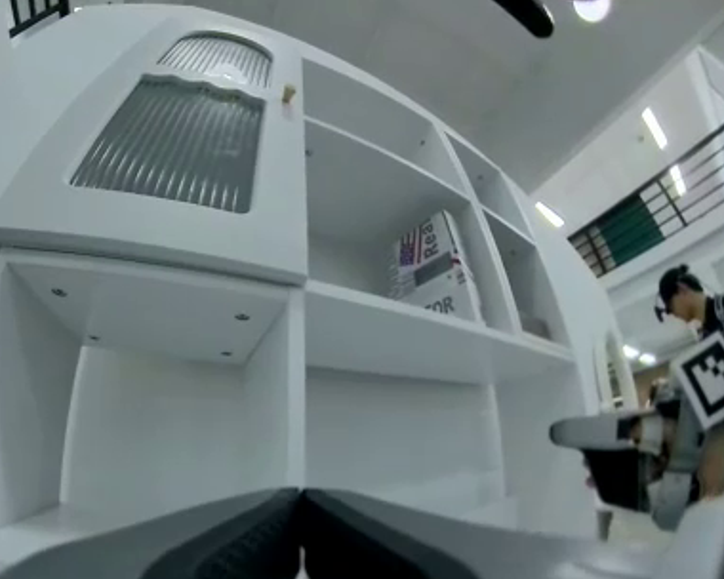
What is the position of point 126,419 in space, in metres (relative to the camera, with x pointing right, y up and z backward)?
(-0.326, -0.175, -0.287)

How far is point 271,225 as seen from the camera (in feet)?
0.888

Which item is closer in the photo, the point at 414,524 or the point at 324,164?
the point at 414,524

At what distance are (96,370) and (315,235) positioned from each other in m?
0.509

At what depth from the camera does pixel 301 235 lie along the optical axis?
28.7cm

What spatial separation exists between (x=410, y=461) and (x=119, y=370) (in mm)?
567

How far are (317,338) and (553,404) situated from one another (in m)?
0.642

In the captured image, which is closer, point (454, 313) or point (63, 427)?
point (63, 427)

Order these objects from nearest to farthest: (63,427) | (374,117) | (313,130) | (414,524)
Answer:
(414,524) → (63,427) → (313,130) → (374,117)

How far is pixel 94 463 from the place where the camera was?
0.762 feet

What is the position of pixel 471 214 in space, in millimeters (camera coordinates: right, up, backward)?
(231, 160, -620)

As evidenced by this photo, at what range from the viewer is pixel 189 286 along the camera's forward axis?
0.703 feet

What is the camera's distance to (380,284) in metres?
0.694

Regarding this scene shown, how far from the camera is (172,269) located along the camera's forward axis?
0.207m

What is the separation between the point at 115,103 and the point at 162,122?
2.76 inches

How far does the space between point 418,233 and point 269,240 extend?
43.3 cm

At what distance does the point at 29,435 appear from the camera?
0.459 ft

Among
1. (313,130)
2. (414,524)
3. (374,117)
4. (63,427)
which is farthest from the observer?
(374,117)

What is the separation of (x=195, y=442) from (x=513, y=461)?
0.777 meters

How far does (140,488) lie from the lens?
0.253m

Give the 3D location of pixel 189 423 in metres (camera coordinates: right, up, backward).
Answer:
(-0.246, -0.191, -0.334)

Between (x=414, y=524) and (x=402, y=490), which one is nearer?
(x=414, y=524)

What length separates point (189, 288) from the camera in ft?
0.712
